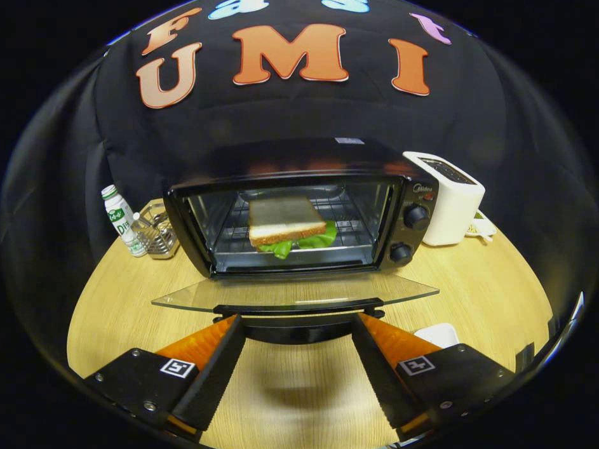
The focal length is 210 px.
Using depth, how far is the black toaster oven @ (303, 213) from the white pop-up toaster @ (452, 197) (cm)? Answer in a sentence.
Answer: Measured in 3D, the distance from the black toaster oven @ (303, 213) to the white pop-up toaster @ (452, 197) is 26.1 cm.
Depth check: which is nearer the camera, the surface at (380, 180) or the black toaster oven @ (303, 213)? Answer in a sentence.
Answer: Looking at the surface at (380, 180) and the black toaster oven @ (303, 213), the camera sits closer to the surface at (380, 180).
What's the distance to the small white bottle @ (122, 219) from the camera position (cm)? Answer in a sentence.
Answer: Along the camera's viewing axis, the small white bottle @ (122, 219) is 31.1 cm out.
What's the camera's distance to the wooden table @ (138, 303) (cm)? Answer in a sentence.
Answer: The wooden table @ (138, 303) has a depth from the camera of 26.6 cm.
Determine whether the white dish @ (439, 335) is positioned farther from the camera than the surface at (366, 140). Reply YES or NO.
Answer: NO
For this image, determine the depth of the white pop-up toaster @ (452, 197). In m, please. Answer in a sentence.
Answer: The camera sees the white pop-up toaster @ (452, 197) at a depth of 0.286 m.
